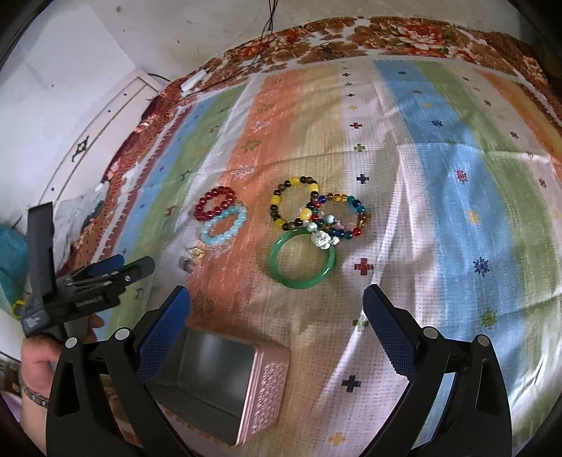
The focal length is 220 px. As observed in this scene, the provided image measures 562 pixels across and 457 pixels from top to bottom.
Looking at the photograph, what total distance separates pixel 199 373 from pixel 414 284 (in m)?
0.255

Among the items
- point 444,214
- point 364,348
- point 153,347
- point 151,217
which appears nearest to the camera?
point 153,347

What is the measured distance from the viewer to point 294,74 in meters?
0.487

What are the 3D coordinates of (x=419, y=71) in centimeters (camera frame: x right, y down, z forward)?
(34.2, -38.9, 33.7)

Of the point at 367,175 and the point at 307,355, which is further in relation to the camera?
the point at 367,175

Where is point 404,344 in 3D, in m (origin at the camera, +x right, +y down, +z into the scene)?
(0.048, 0.043, 0.064)

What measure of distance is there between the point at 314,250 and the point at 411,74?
0.484 metres

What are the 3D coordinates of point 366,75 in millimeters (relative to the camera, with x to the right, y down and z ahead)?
(203, -362, 380)

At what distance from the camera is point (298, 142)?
333mm

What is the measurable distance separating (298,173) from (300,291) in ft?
0.541

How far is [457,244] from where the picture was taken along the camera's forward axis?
173mm

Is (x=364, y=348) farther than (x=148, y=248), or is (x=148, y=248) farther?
(x=148, y=248)

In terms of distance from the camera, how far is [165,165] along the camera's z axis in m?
0.484

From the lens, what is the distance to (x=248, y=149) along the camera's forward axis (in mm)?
376

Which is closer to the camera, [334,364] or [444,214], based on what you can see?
[334,364]

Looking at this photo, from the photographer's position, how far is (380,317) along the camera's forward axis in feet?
0.296

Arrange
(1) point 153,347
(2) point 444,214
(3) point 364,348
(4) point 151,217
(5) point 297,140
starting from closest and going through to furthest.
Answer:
(1) point 153,347
(3) point 364,348
(2) point 444,214
(5) point 297,140
(4) point 151,217

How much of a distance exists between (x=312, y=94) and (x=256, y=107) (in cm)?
13.6

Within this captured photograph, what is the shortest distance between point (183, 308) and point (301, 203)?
20.6 centimetres

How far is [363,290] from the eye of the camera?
193 millimetres

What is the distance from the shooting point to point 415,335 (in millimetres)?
64

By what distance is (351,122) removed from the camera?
0.313 meters

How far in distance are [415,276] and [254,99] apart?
0.526 m
